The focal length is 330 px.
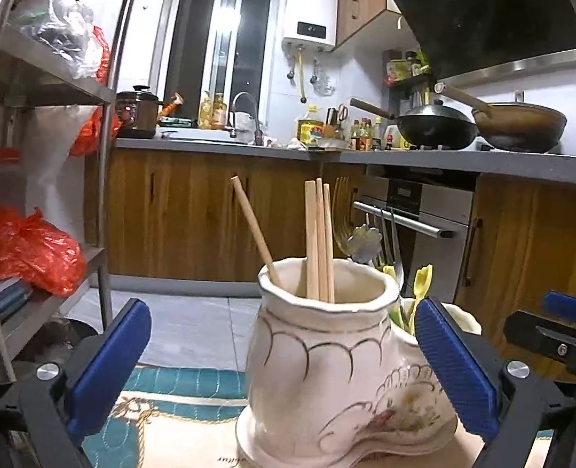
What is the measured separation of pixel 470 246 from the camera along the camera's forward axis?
63.7 cm

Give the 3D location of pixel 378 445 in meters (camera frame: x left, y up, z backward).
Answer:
(-0.068, -0.160, -0.203)

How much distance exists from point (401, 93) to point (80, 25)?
5.823ft

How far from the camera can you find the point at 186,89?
6.635 feet

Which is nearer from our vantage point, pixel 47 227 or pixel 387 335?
pixel 387 335

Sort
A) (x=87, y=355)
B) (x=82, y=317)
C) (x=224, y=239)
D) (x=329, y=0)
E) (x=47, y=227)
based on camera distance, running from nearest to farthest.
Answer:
(x=87, y=355)
(x=47, y=227)
(x=82, y=317)
(x=224, y=239)
(x=329, y=0)

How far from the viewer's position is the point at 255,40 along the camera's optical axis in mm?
2051

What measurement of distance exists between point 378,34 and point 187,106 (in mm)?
1324

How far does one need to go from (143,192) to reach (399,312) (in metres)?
1.500

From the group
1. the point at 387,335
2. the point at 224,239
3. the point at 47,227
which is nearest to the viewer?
the point at 387,335

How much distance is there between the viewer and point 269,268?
0.652 feet

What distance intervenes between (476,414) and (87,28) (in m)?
0.701

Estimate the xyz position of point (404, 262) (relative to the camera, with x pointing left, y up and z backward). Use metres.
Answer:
(-0.334, -0.085, -0.899)

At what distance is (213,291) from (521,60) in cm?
176.4

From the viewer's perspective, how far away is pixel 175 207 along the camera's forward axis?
1527mm

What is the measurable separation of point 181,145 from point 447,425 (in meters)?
1.506

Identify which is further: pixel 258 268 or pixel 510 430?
pixel 258 268

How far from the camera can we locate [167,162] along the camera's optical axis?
1.469 metres

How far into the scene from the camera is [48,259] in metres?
0.501

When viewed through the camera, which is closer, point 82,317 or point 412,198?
point 412,198

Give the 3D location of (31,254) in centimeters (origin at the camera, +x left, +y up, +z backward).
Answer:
(45.8, -4.6, -45.7)

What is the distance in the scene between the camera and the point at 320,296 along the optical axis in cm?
21.8

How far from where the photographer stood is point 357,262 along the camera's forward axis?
8.91 inches
